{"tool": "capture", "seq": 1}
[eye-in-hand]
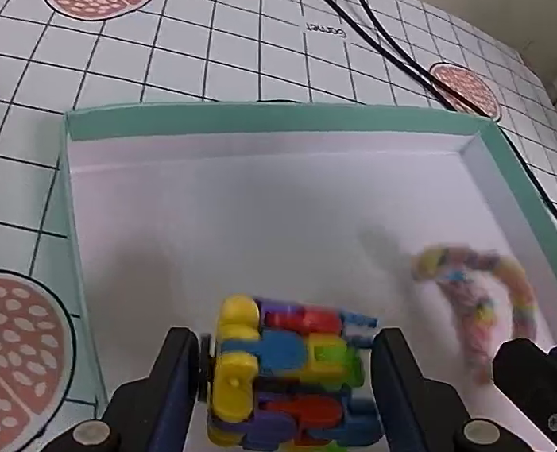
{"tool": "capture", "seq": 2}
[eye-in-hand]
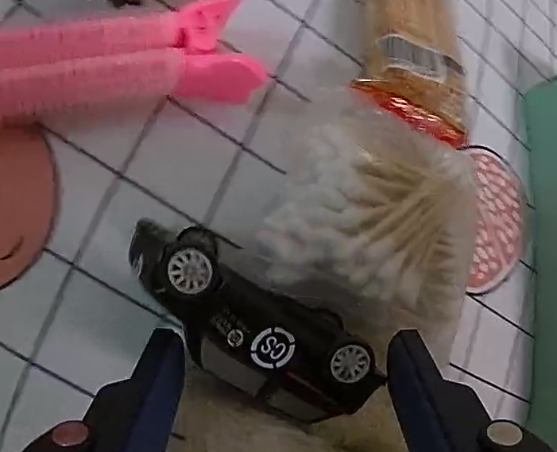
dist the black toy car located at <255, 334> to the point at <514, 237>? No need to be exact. 15 centimetres
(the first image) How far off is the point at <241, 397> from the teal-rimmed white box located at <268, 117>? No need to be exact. 13 centimetres
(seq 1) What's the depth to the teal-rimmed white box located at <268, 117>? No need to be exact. 20 centimetres
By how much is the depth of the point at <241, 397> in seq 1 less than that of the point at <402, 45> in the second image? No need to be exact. 5 centimetres
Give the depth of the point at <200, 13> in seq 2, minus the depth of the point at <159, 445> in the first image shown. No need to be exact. 5 centimetres
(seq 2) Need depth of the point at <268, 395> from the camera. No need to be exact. 11 centimetres
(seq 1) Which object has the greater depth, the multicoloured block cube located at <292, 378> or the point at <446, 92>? the point at <446, 92>
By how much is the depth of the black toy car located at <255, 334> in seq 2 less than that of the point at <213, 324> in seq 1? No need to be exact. 6 centimetres
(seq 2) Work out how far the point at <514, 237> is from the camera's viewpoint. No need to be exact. 20 centimetres
